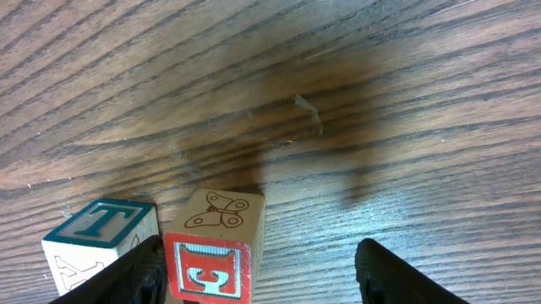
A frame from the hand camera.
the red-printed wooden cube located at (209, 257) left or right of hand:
Left.
